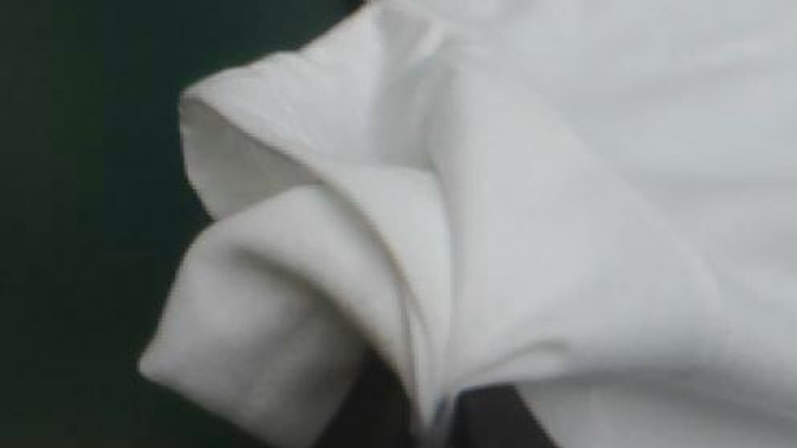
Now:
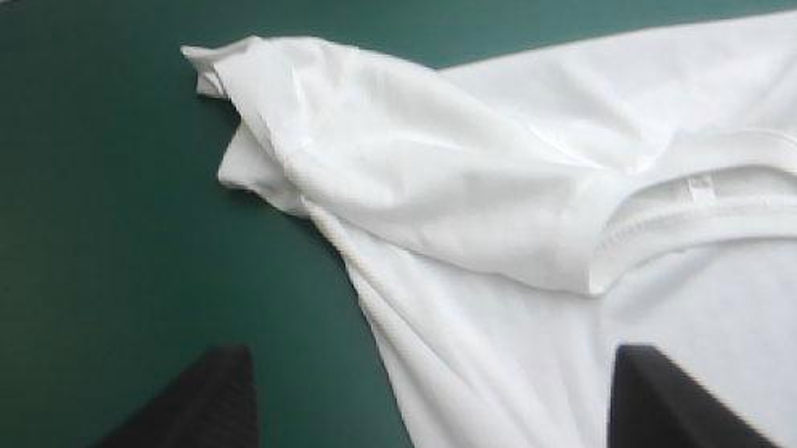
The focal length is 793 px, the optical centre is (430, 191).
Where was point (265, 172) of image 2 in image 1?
out of view
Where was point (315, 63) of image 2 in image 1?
out of view
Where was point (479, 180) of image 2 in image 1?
out of view
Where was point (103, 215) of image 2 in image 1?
out of view
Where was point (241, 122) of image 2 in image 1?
out of view
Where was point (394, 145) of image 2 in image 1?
out of view
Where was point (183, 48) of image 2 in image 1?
out of view
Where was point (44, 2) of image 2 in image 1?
out of view
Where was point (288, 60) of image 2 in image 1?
out of view
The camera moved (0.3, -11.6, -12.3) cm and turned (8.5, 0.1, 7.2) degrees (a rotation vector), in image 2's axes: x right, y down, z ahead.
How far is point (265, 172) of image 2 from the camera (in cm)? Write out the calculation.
Match in image 1: out of view, so can't triangulate
Depth by eye ≈ 48.6 cm
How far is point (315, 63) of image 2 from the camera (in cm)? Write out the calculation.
Match in image 1: out of view, so can't triangulate
Depth by eye ≈ 51.4 cm
